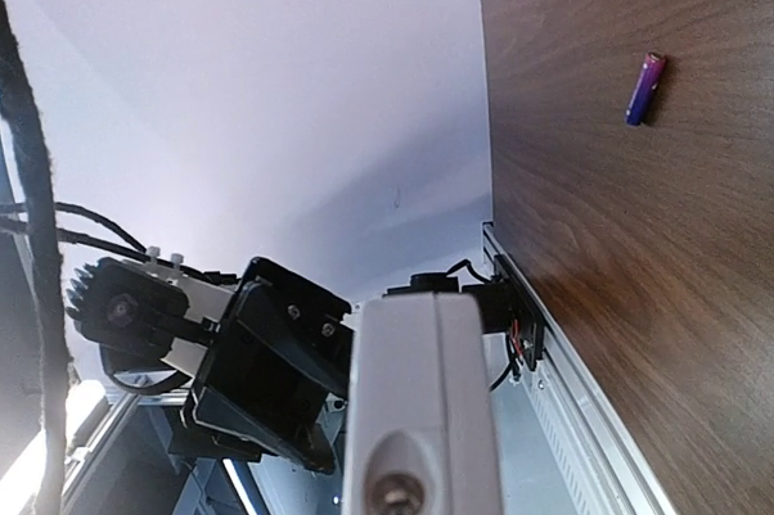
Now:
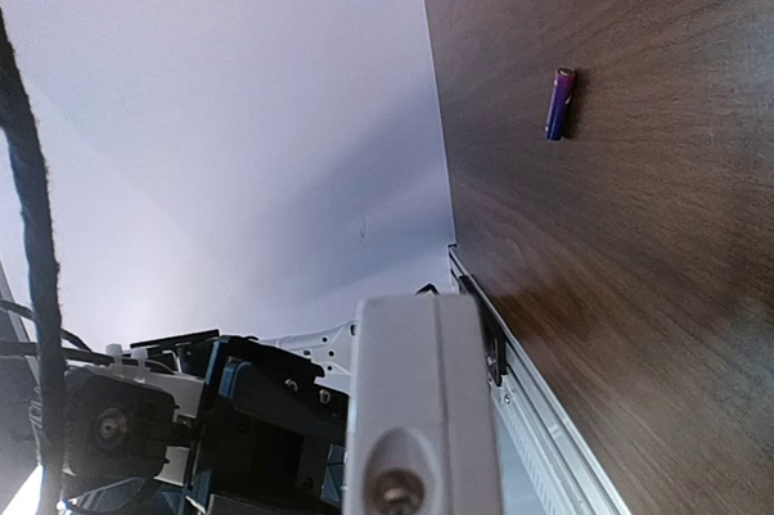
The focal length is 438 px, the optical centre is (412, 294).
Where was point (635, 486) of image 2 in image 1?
[686, 486]
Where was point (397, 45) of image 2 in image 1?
[446, 15]
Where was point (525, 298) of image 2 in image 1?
[574, 284]
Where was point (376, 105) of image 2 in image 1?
[420, 74]
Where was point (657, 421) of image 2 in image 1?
[722, 424]
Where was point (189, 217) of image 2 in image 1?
[218, 176]
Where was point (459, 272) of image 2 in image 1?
[494, 251]
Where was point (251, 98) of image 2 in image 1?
[290, 57]
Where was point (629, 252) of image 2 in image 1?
[710, 249]
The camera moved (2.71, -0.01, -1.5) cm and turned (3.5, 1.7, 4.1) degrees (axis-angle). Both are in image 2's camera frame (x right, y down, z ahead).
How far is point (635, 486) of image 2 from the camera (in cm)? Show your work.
In image 1: (686, 486)
Lens distortion: too large to triangulate
Depth ~ 19.5 cm
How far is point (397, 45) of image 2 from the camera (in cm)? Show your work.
In image 1: (446, 15)
Lens distortion: too large to triangulate
Depth ~ 58.2 cm
